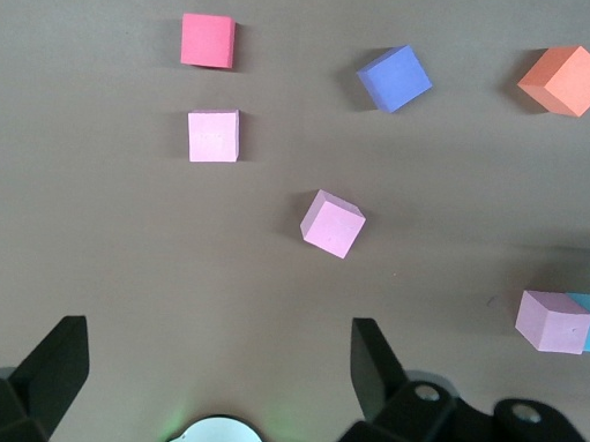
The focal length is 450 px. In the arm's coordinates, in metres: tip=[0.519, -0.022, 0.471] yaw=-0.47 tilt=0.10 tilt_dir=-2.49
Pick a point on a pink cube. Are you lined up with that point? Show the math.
Pink cube: pixel (331, 224)
Going straight down, the gripper lands at: (255, 158)
Error right in the picture ≈ 0.102 m
Error up in the picture ≈ -0.081 m
Picture right, in the arm's axes = (cos(yaw), sin(yaw)) = (cos(-0.47), sin(-0.47)) = (0.892, -0.453)
Picture up, in the arm's axes = (-sin(yaw), cos(yaw)) = (0.453, 0.892)
Move = error right · picture right + error up · picture up = 0.102 · (0.892, -0.453) + (-0.081) · (0.453, 0.892) = (0.054, -0.118) m
Target = tip + move = (0.519, -0.022) + (0.054, -0.118) = (0.573, -0.140) m
Distance to move = √(0.054² + (-0.118)²) = 0.130 m
Lined up (within 0.02 m)? 0.130 ≥ 0.02, so no
